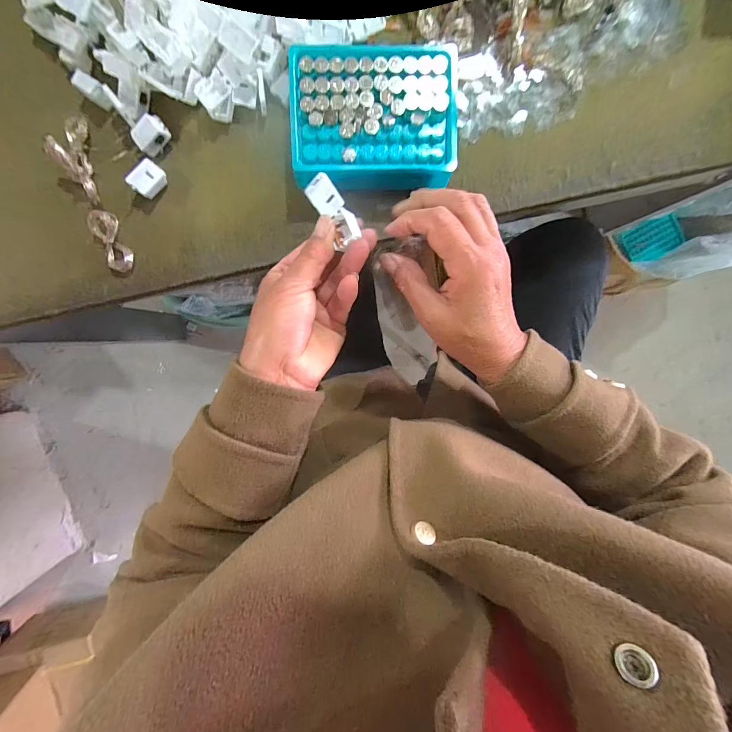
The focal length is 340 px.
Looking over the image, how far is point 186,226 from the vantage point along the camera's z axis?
0.299 m

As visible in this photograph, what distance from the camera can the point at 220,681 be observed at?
0.142 metres

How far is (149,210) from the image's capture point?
29.6 centimetres

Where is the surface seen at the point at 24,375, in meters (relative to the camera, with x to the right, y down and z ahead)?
(-0.982, 0.028, 0.966)

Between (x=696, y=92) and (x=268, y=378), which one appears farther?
(x=696, y=92)

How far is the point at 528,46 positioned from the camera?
293mm

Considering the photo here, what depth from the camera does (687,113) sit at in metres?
0.306

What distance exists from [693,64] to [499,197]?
0.204 meters

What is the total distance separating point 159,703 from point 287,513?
0.282ft

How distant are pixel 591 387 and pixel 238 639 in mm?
272

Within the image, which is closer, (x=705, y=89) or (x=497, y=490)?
(x=497, y=490)

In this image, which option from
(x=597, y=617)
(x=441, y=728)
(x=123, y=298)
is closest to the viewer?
(x=441, y=728)

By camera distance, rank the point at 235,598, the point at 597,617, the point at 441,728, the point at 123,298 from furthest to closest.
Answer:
the point at 123,298 > the point at 235,598 > the point at 597,617 > the point at 441,728

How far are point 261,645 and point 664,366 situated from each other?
1338 millimetres

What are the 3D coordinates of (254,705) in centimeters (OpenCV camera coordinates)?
(-4.7, 14.2, 14.1)

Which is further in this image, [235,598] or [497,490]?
[497,490]

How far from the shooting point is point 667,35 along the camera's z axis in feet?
0.972

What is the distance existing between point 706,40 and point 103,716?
1.982 ft

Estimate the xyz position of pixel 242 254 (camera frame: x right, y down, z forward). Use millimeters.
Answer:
(-112, -101, 305)

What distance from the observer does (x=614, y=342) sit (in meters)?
1.030

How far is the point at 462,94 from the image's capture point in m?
0.295

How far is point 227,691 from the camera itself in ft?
0.462

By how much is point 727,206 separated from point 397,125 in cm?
85.9
